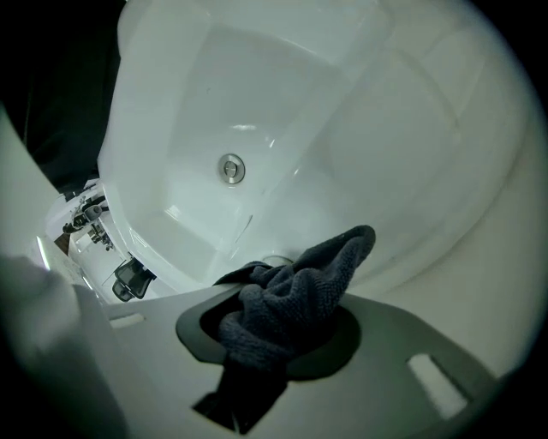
- Camera-to-point at (247, 103) range? Give it in centimetres. Digits only.
= 16.7
- Camera-to-point at (271, 123) range? Give it in centimetres. Digits only.
= 17.1
- Camera-to-point at (231, 189) range? Give it in centimetres. Digits only.
= 27.1
- Camera-to-point at (187, 169) range? Give it in centimetres. Digits only.
= 29.3
- Camera-to-point at (241, 187) range? Give it in centimetres. Digits only.
= 25.6
- Camera-to-point at (211, 147) range? Give it in centimetres. Digits only.
= 24.2
